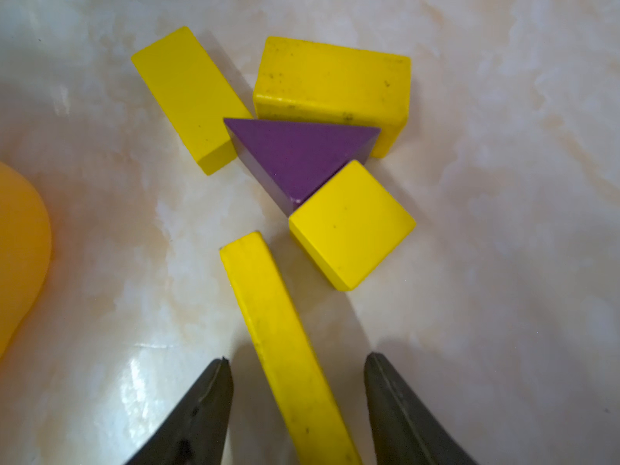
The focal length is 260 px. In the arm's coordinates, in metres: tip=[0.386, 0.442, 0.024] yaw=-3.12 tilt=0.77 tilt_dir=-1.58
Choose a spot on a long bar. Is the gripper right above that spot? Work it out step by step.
Long bar: at (277, 321)
Spot straight below the gripper: (299, 372)
Error right in the picture ≈ -0.008 m
Error up in the picture ≈ 0.017 m
Picture right, in the arm's axes = (cos(yaw), sin(yaw)) = (cos(-3.12), sin(-3.12)) = (-1.000, -0.022)
Picture up, in the arm's axes = (-sin(yaw), cos(yaw)) = (0.022, -1.000)
Move = error right × picture right + error up × picture up = -0.008 × (-1.000, -0.022) + 0.017 × (0.022, -1.000) = (0.008, -0.017) m
New position = tip + move = (0.386, 0.442) + (0.008, -0.017) = (0.394, 0.425) m
Distance to move = √(0.008² + (-0.017)²) = 0.019 m
Lined up (within 0.02 m)? 0.019 < 0.02, so yes
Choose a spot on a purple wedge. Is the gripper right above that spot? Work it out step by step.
Purple wedge: at (297, 157)
Spot straight below the gripper: (299, 372)
Error right in the picture ≈ -0.002 m
Error up in the picture ≈ 0.067 m
Picture right, in the arm's axes = (cos(yaw), sin(yaw)) = (cos(-3.12), sin(-3.12)) = (-1.000, -0.022)
Picture up, in the arm's axes = (-sin(yaw), cos(yaw)) = (0.022, -1.000)
Move = error right × picture right + error up × picture up = -0.002 × (-1.000, -0.022) + 0.067 × (0.022, -1.000) = (0.003, -0.067) m
New position = tip + move = (0.386, 0.442) + (0.003, -0.067) = (0.389, 0.375) m
Distance to move = √(0.003² + (-0.067)²) = 0.067 m
Lined up (within 0.02 m)? 0.067 ≥ 0.02, so no
